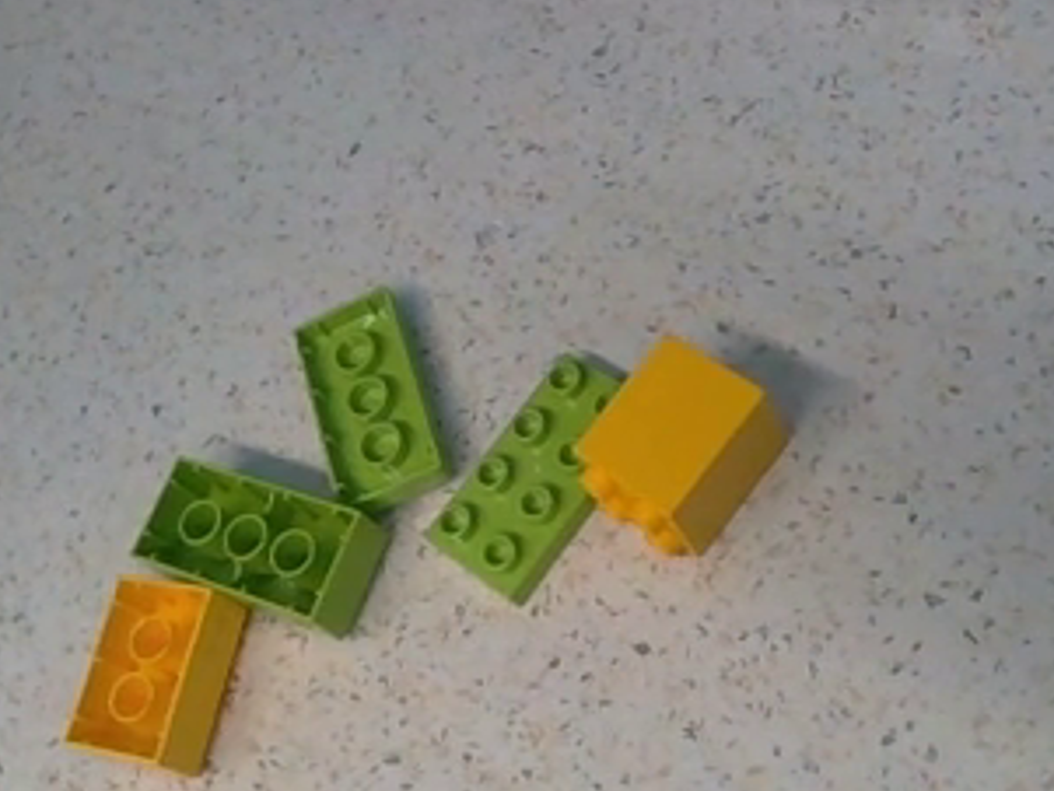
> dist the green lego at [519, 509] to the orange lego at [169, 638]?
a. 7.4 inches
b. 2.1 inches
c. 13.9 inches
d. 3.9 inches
d.
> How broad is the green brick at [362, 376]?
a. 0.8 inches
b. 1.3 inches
b.
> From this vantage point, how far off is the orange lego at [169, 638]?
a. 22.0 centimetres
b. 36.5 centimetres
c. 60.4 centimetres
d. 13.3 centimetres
b.
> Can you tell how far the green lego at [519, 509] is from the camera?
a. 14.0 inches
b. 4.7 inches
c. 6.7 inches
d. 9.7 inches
a.
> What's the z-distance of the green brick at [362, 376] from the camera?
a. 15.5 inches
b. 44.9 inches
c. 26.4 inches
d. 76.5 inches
a.
